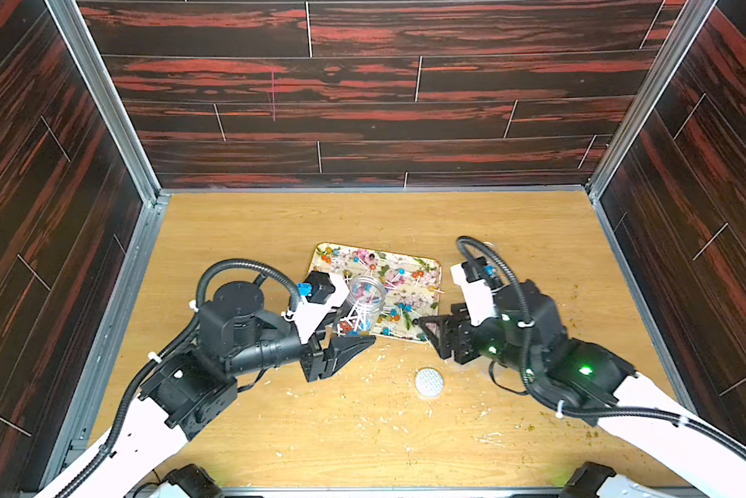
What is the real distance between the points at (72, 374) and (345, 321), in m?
0.639
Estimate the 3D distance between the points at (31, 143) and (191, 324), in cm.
52.5
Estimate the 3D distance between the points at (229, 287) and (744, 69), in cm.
90.9
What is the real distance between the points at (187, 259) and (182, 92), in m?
0.381
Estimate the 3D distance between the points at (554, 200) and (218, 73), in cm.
87.8
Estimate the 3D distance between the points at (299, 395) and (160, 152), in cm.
68.9
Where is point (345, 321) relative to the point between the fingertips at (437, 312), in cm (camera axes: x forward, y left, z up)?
-12.0, 14.9, 0.9
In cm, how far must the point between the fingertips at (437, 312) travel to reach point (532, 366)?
21.5
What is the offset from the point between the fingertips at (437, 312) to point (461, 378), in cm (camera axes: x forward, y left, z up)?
14.8, -7.6, -15.3
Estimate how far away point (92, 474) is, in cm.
44.4
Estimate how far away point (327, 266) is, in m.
1.063
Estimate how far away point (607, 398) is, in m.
0.504
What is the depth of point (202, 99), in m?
1.027
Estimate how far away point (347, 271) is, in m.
1.052
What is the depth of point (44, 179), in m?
0.846
